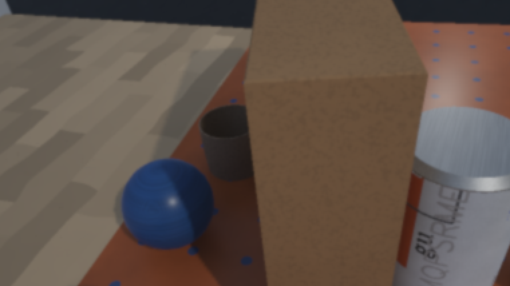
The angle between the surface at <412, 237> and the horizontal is 90 deg.
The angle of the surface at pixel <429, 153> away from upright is 90 deg.
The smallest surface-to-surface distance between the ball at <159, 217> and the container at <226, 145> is 3.5 centimeters.
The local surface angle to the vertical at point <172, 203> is 40 deg.
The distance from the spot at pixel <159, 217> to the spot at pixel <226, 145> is 9.6 centimeters.
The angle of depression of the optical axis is 36 deg.
